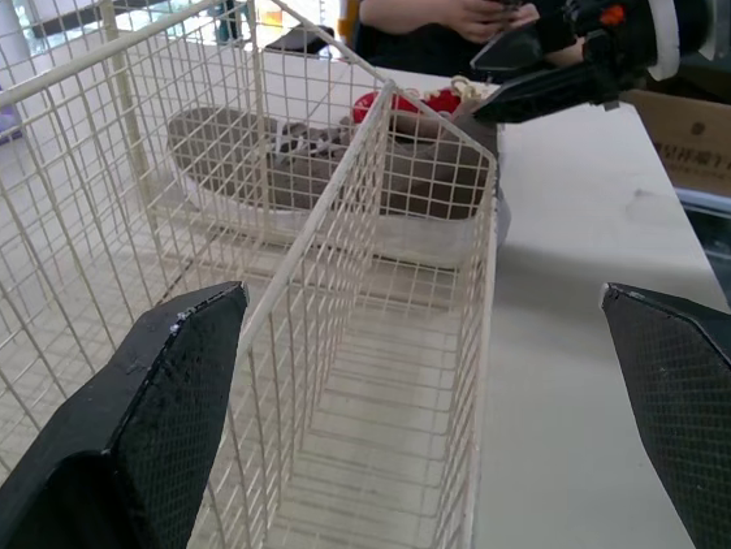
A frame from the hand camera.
**Question:** what is distance of the spot at pixel column 667, row 13 to the camera
**Answer:** 0.272 m

**Question:** what is distance of the spot at pixel column 181, row 468 to the camera
**Answer:** 0.070 m

**Question:** what is distance of the spot at pixel column 216, row 409 to the camera
**Answer:** 0.085 m

**Question:** what is distance of the spot at pixel column 591, row 61 to the camera
**Answer:** 0.287 m

